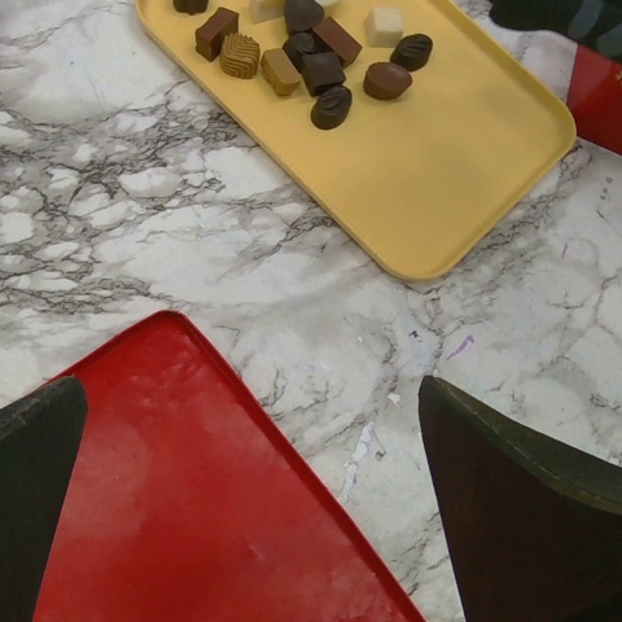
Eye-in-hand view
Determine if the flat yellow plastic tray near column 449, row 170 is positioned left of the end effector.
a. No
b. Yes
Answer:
a
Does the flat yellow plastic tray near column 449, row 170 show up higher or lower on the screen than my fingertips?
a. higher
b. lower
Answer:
a
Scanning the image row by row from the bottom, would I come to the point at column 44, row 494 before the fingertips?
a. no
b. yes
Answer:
b
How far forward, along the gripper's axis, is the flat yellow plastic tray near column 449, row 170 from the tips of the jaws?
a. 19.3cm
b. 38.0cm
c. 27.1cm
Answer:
c
